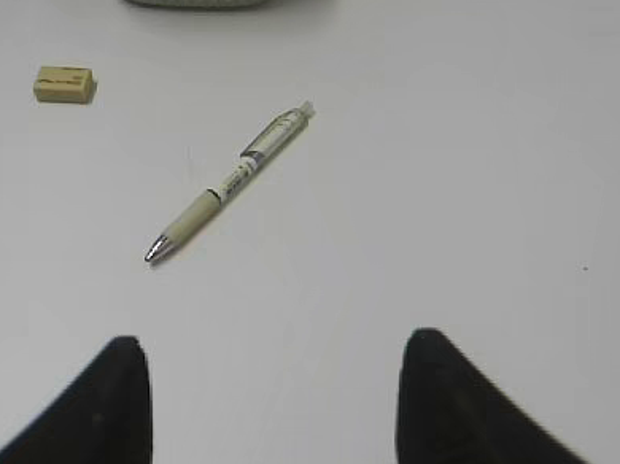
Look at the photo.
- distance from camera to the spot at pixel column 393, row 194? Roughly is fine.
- About 17in from the camera.
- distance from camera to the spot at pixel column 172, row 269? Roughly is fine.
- About 16in from the camera.
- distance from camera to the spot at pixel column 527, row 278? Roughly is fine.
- About 16in from the camera.
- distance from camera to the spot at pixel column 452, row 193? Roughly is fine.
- About 17in from the camera.
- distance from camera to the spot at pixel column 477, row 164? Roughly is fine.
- About 18in from the camera.
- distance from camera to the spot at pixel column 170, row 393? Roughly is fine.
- About 14in from the camera.
